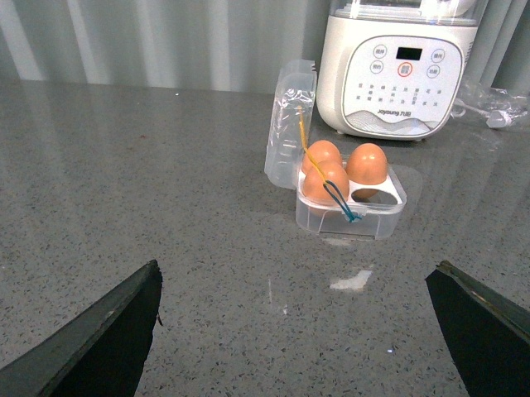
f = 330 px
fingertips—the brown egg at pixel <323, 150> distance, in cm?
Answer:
~24.4 cm
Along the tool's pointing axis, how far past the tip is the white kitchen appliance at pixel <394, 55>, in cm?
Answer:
~39.2 cm
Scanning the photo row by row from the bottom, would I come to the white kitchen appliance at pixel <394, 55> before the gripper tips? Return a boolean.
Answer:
false
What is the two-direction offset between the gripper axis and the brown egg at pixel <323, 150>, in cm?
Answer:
right by 5.0 cm, then down by 5.0 cm
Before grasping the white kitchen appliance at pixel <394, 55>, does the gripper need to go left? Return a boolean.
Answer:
false
